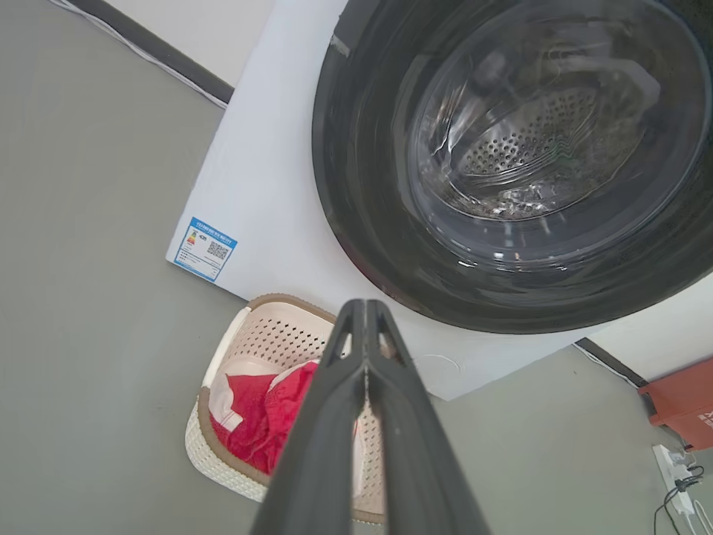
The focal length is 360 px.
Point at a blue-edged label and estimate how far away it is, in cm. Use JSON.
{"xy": [204, 251], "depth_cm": 53.3}
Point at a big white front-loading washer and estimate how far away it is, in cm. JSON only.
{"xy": [551, 149], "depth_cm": 41.8}
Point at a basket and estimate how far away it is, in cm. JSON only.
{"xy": [280, 329], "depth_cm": 51.9}
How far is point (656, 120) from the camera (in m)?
0.365
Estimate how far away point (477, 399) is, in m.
0.863
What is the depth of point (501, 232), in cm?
48.4
